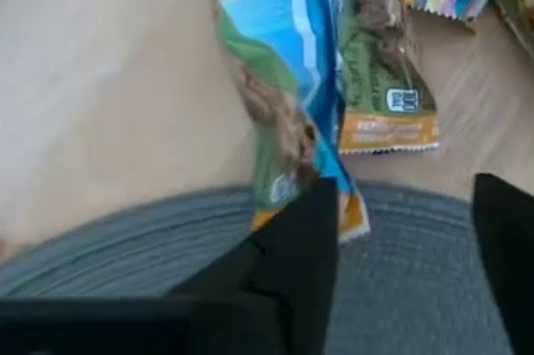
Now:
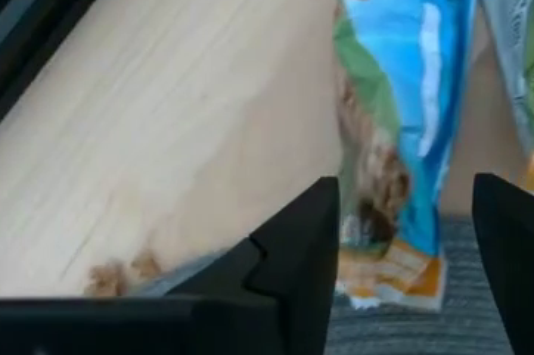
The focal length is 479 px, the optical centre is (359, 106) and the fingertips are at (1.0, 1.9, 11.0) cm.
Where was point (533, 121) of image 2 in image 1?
[346, 89]
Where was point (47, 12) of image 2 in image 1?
out of view
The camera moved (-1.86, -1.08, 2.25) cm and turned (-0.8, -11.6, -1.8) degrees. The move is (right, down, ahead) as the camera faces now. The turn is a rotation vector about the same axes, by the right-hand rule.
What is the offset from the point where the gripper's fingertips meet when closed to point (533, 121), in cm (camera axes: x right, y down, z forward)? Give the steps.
In image 1: (346, 89)
Lens distortion: small
Without the rotation = (346, 89) rotated by (0.8, 11.6, 1.8) degrees = (445, 83)
Disparity in x = 445 - 533 = -88 px
Pixels from centre = 445 - 359 = 86 px
Depth = (focal length · move right - pixels from centre · move ahead) / disparity = (479 · (-1.86) - 86 · 2.25) / (-88) = (-890.94 - 193.5) / (-88) = -1084.44 / (-88) = 12.3 cm
Right of the camera = (x - centre x) · depth / focal length = (533 - 359) · 12.3 / 479 = 4.5 cm
Down from the camera = (y - centre y) · depth / focal length = (121 - 106) · 12.3 / 479 = 0.4 cm
From the fingertips = (right, down, depth) - fingertips = (4.5, 0.4, 12.3) - (1.0, 1.9, 11.0) = (3.5, -1.5, 1.3) cm
If I closed now, would that point be between the fingertips? no
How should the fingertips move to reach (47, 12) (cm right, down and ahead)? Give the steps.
In image 1: out of view, so can't triangulate
Estimated depth ≈ 16.5 cm
Right of the camera ≈ -10.9 cm
Down from the camera ≈ -3.3 cm
From the fingertips = (right, down, depth) - fingertips = (-10.9, -3.3, 16.5) - (1.0, 1.9, 11.0) = (-11.9, -5.2, 5.5) cm
If I closed now, would that point be between the fingertips? no
